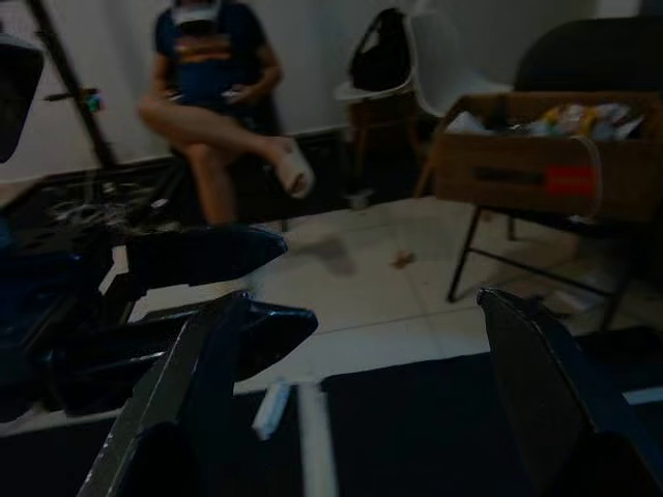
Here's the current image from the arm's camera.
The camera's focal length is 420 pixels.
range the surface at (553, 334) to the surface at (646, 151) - 905mm.
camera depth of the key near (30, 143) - No key visible.
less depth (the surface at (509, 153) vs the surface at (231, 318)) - The surface at (231, 318).
